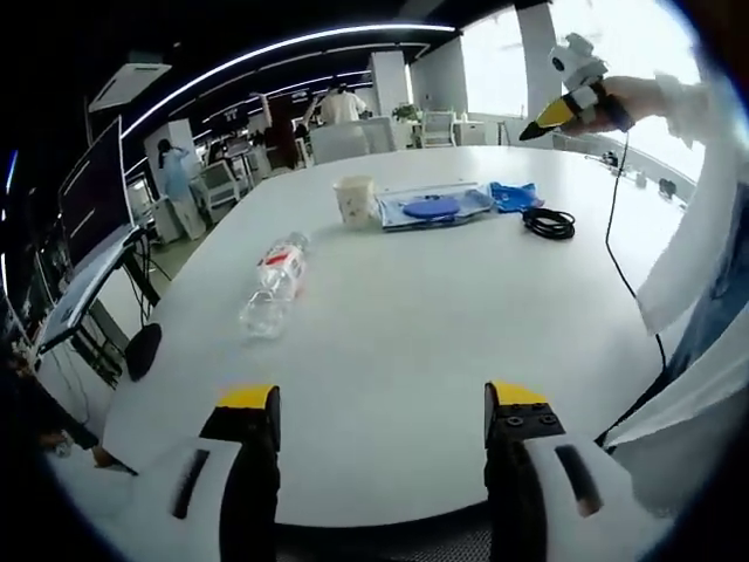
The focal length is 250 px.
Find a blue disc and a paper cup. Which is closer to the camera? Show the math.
Blue disc: pixel (431, 207), depth: about 44.0 cm
Paper cup: pixel (354, 199), depth: about 38.2 cm
Compare the depths: 38.2 < 44.0
Closer to the camera: paper cup
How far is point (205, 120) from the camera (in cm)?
349.3
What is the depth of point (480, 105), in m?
3.216
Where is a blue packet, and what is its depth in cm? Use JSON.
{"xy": [513, 194], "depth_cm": 45.3}
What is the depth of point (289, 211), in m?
0.572
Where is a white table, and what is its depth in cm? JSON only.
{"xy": [398, 340], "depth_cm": 23.3}
